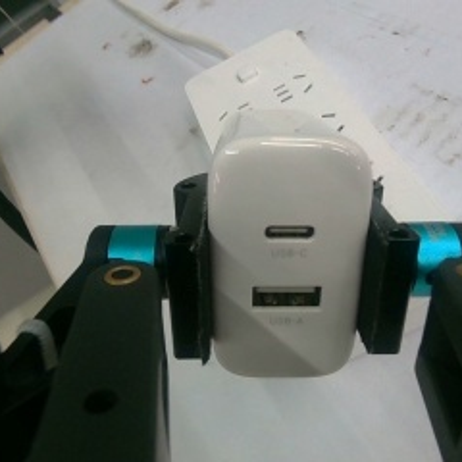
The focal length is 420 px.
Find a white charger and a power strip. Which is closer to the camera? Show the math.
White charger: pixel (289, 187), depth ≈ 8.2 cm
Power strip: pixel (272, 77), depth ≈ 27.0 cm
Compare the depths: 8.2 < 27.0
Answer: white charger
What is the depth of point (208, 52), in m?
0.36
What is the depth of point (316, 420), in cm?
18.6
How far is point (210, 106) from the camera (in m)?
0.28
